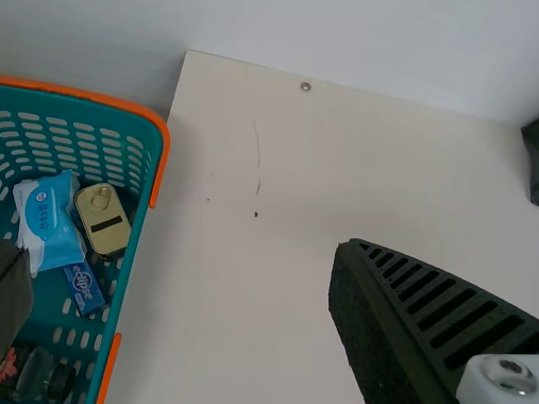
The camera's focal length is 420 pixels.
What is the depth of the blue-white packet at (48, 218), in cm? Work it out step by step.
Actual size ~ 12.7 cm
Edge pixels: (44, 176), (53, 267)
Size in the image = sqrt((53 - 44)**2 + (267 - 176)**2) = 91 px
Distance from the camera = focal length * actual size / size in the image = 420 * 12.7 / 91 = 58.6 cm
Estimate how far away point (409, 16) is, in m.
0.474
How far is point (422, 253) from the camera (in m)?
0.492
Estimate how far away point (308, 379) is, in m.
0.420
